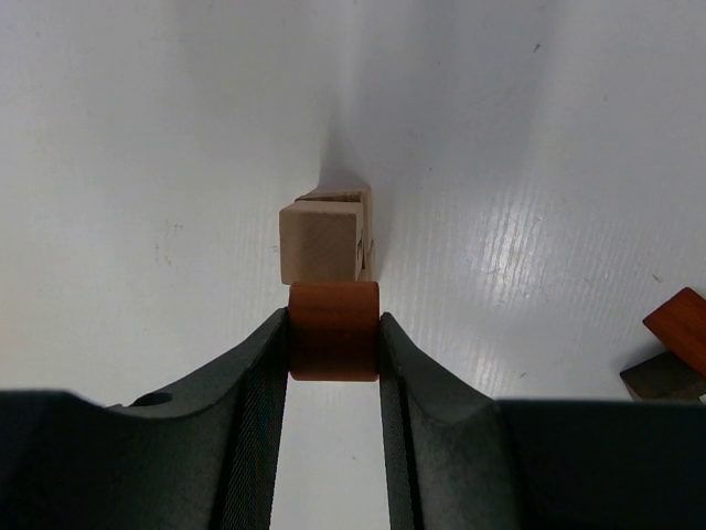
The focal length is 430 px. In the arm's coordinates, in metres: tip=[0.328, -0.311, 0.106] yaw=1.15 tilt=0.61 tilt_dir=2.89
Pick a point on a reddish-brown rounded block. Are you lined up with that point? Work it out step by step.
Reddish-brown rounded block: at (334, 317)
Where the gripper would land if lowered vertically: (334, 319)
Error right in the image ≈ 0.002 m
Error up in the image ≈ 0.003 m
Image right, in the arm's axes = (cos(yaw), sin(yaw)) = (cos(1.15), sin(1.15)) = (0.408, 0.913)
Image up, in the arm's axes = (-sin(yaw), cos(yaw)) = (-0.913, 0.408)
Move = error right · image right + error up · image up = 0.002 · (0.408, 0.913) + 0.003 · (-0.913, 0.408) = (-0.002, 0.003) m
Goal = tip + move = (0.328, -0.311) + (-0.002, 0.003) = (0.326, -0.308) m
Length of the move = √((-0.002)² + 0.003²) = 0.004 m
Lined up (within 0.02 m)? 0.004 < 0.02, so yes
